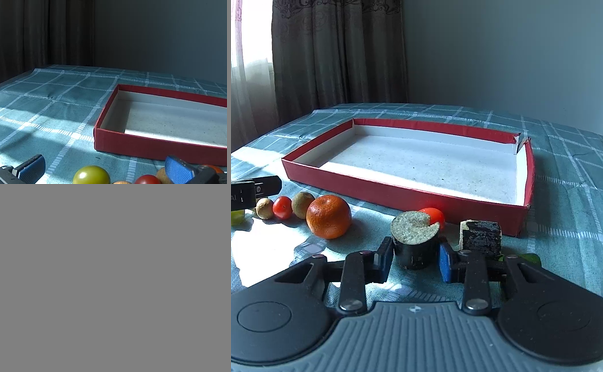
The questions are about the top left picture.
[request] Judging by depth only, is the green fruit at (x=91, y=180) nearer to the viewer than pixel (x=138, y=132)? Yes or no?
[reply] Yes
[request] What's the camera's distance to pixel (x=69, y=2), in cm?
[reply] ~108.6 cm
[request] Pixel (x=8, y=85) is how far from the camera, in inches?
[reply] ~18.0 in
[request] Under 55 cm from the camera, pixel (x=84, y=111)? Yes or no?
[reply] Yes
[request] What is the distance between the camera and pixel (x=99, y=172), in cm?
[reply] ~15.2 cm
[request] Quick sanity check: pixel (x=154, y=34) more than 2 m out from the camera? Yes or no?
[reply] No
